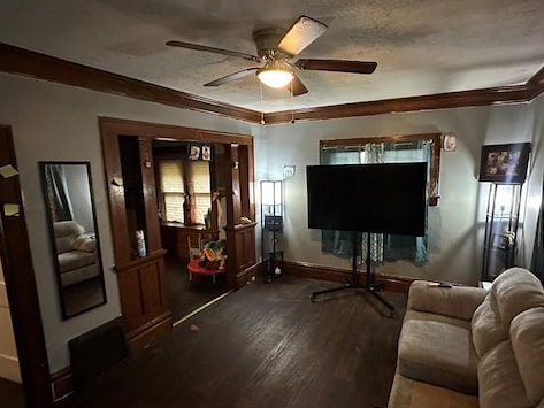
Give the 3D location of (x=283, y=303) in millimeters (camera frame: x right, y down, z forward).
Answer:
(162, 1254, 3707)

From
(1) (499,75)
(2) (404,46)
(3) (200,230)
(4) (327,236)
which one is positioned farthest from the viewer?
(3) (200,230)

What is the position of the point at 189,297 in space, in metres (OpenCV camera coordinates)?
(-1.07, 1.25, 4.10)

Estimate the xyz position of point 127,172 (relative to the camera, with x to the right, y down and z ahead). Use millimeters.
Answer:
(-1518, -320, 3397)

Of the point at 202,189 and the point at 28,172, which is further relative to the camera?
the point at 202,189

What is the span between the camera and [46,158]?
2.32 m

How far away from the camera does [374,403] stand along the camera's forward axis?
6.68 ft

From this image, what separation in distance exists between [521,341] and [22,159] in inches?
125

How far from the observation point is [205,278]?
186 inches

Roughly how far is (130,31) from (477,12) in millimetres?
1908

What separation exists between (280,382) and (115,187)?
2118 millimetres

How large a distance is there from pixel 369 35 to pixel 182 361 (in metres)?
2.93

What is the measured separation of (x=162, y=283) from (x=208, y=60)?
2.21 metres

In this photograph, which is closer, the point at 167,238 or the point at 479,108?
the point at 479,108

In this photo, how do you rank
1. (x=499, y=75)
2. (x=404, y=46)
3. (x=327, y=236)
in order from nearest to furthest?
1. (x=404, y=46)
2. (x=499, y=75)
3. (x=327, y=236)

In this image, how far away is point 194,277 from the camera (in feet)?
15.7

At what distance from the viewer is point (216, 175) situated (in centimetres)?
517

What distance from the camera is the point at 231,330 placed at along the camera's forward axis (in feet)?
10.4

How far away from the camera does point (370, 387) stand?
7.18 feet

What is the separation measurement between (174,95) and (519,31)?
2876mm

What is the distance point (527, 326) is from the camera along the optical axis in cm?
142

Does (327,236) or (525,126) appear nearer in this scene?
(525,126)

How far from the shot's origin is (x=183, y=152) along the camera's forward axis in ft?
18.8
